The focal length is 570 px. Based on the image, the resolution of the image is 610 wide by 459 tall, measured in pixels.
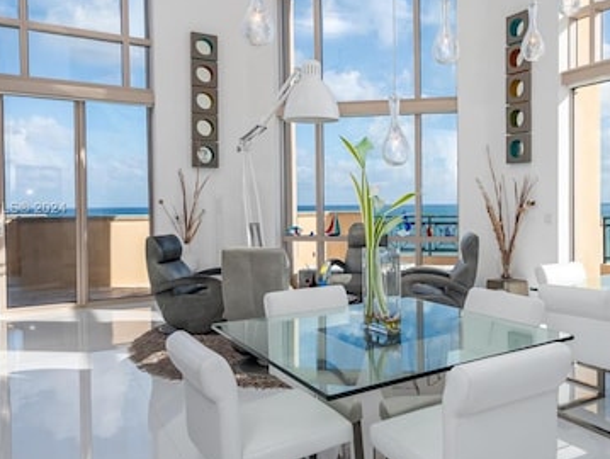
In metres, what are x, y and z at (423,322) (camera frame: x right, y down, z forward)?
(0.60, 0.46, 2.80)

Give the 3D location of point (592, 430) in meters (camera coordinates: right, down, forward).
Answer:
(1.62, 1.14, 3.03)

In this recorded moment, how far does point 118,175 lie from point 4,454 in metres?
4.96

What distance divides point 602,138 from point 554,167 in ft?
2.20

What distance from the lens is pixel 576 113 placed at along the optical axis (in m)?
6.18

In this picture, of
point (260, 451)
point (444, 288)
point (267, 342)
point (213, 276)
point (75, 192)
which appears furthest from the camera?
point (75, 192)

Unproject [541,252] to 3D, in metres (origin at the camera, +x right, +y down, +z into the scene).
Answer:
(2.83, 0.28, 6.46)

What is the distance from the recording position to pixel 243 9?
8210 mm

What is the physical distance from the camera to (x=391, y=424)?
7.29 feet

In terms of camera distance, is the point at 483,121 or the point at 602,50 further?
the point at 483,121

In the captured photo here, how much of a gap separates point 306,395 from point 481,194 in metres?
5.21

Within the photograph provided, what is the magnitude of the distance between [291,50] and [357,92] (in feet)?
3.96

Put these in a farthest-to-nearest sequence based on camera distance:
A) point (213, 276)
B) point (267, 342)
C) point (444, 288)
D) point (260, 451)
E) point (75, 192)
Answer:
point (75, 192) → point (213, 276) → point (444, 288) → point (267, 342) → point (260, 451)

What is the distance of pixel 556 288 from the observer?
312cm

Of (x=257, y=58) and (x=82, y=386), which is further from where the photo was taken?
(x=257, y=58)

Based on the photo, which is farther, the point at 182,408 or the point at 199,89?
the point at 199,89

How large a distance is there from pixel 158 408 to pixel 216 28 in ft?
19.0

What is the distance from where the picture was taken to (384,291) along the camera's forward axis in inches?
109

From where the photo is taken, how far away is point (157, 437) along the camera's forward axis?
3431 mm

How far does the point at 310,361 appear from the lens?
2.26 meters

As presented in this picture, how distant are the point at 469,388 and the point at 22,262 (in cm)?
699

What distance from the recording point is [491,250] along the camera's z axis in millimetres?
7096

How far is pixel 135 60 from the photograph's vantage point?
7.86 meters
